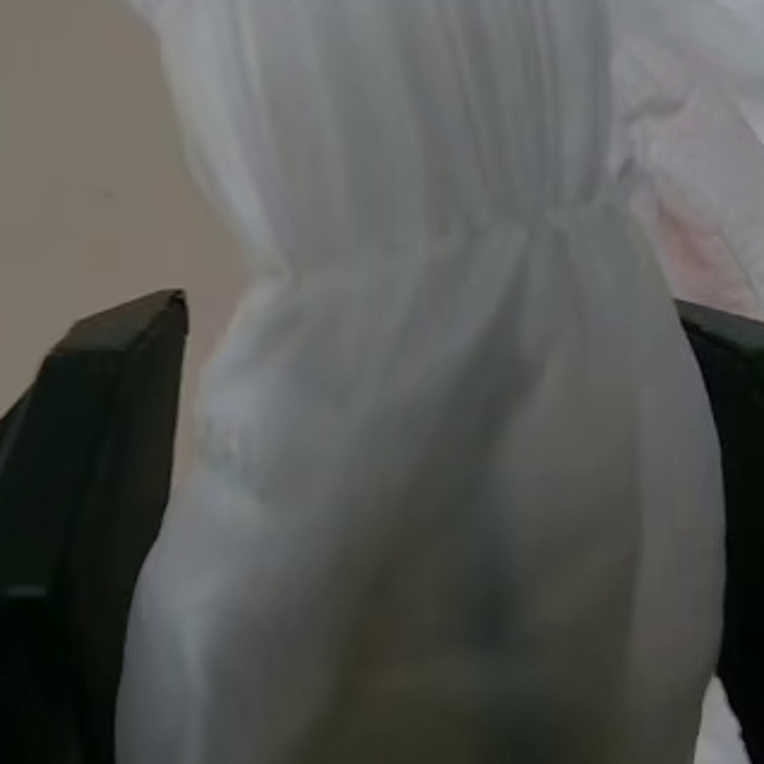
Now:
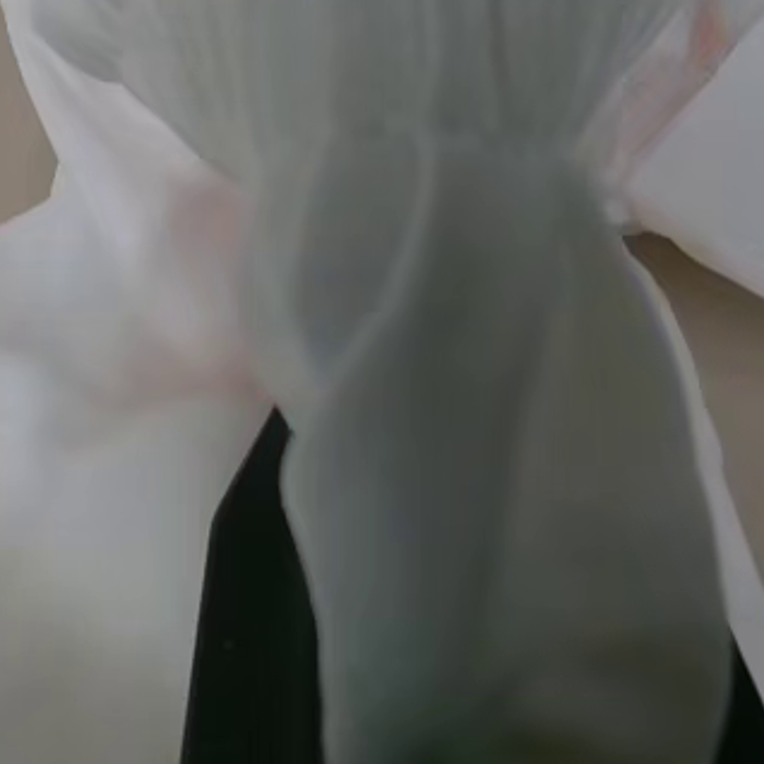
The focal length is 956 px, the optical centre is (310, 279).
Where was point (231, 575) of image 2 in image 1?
on the gripper
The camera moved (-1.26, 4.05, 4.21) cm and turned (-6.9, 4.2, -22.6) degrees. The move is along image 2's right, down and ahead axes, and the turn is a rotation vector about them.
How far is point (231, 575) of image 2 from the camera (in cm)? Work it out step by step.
In image 1: it moves with the camera, so can't triangulate
Depth ≈ 7.5 cm
